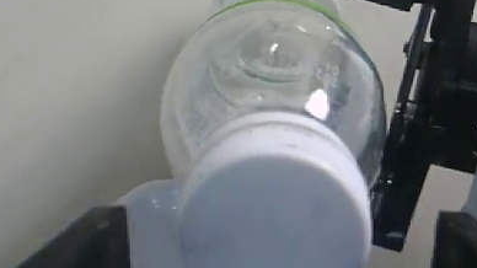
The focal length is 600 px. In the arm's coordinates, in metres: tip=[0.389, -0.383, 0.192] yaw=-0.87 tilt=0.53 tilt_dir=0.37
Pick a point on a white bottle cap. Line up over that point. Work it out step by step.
White bottle cap: at (278, 231)
Where the gripper would land: (289, 254)
Offset right in the image ≈ -0.003 m
Offset up in the image ≈ 0.004 m
Image right, in the arm's axes = (cos(yaw), sin(yaw)) = (cos(-0.87), sin(-0.87)) = (0.645, -0.764)
Image up, in the arm's axes = (-sin(yaw), cos(yaw)) = (0.764, 0.645)
Move = offset right × image right + offset up × image up = -0.003 × (0.645, -0.764) + 0.004 × (0.764, 0.645) = (0.001, 0.005) m
New position = tip + move = (0.389, -0.383) + (0.001, 0.005) = (0.390, -0.378) m
Distance to move = √(0.001² + 0.005²) = 0.005 m
Lined up before moving (within 0.02 m)? 0.005 < 0.02, so yes
